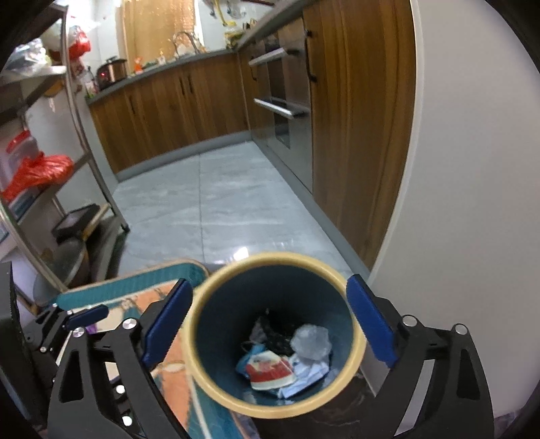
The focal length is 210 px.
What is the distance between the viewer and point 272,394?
0.988ft

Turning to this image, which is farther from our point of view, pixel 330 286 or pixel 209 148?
pixel 209 148

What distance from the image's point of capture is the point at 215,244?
75.4 cm

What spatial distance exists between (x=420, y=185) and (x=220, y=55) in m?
1.563

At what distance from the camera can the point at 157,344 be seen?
6.3 cm

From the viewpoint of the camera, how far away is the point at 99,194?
1080mm

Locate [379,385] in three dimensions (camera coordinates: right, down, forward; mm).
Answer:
(230, 343, 293)

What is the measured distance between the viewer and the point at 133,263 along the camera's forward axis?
0.714m

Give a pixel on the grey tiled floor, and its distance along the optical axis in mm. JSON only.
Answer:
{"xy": [209, 209], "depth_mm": 929}

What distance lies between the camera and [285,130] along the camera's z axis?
2.578ft

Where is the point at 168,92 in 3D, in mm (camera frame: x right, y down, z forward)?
(-729, -938, 1143)

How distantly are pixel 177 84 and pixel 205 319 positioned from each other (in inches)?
59.85

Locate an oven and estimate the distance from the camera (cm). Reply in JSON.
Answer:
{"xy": [280, 101], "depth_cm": 72.3}

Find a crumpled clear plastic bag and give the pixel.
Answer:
(311, 341)

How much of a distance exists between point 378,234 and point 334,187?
199 millimetres

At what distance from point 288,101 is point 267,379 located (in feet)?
2.684

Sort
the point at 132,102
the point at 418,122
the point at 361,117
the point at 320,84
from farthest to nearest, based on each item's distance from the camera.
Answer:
1. the point at 132,102
2. the point at 320,84
3. the point at 361,117
4. the point at 418,122

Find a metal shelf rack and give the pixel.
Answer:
(51, 189)

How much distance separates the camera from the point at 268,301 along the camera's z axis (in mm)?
396

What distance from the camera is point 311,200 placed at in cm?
77.4

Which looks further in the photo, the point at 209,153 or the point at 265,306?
the point at 209,153
